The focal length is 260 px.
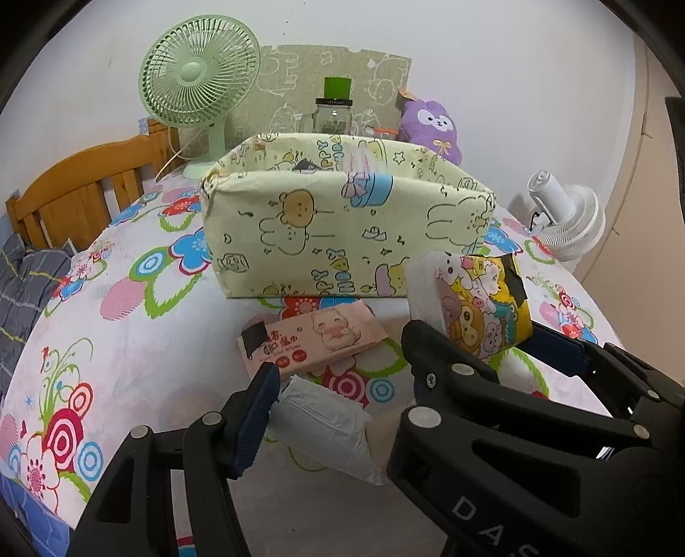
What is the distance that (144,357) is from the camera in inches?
5.68

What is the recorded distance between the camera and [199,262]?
0.733 feet

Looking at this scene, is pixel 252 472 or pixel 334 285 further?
pixel 334 285

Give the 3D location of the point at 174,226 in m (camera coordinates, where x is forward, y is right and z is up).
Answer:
(0.272, -0.215, 0.092)

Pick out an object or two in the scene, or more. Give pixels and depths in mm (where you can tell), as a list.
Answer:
- purple plush (430, 128): 461 mm
- white fan (564, 218): 550 mm
- green fan (198, 77)
- wooden headboard (86, 188)
- white soft packet (329, 428): 95 mm
- pale yellow cartoon-print fabric bin (342, 231): 156 mm

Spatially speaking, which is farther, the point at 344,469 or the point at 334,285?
the point at 334,285

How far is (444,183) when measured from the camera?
0.688ft

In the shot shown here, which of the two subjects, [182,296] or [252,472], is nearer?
[252,472]

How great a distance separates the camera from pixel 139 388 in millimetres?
127

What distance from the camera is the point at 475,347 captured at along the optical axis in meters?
0.100

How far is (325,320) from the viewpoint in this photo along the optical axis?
0.575 ft

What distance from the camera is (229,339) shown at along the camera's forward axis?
167mm

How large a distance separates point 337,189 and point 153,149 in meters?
0.629

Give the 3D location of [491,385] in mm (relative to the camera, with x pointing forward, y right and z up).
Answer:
(61, 40, -23)

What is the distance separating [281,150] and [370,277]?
0.575ft

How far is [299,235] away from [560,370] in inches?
6.70

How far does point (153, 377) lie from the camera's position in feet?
0.445

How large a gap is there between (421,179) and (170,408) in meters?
0.302
